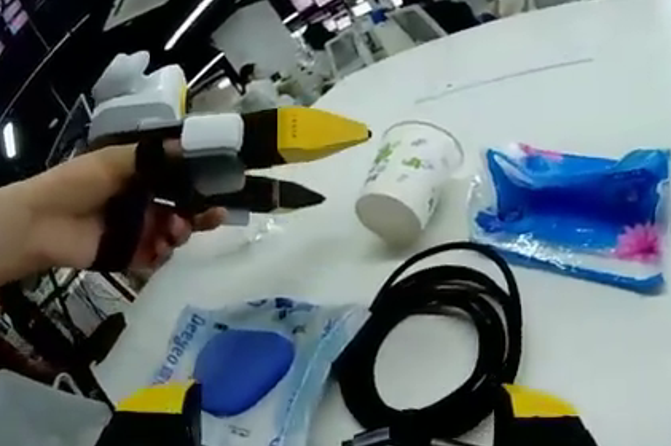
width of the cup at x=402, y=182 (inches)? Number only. 2.2
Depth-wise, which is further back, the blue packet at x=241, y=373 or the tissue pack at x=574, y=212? blue packet
